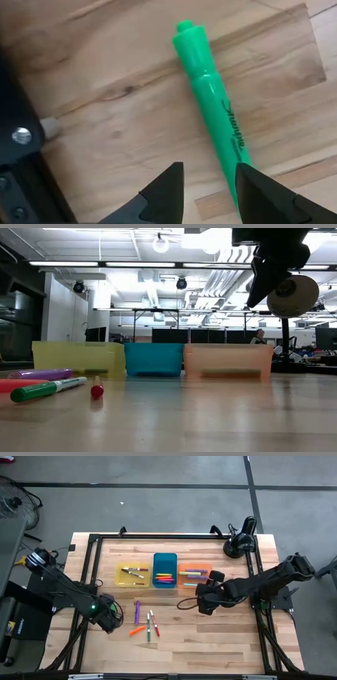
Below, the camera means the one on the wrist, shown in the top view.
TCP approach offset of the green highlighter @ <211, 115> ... 0.03 meters
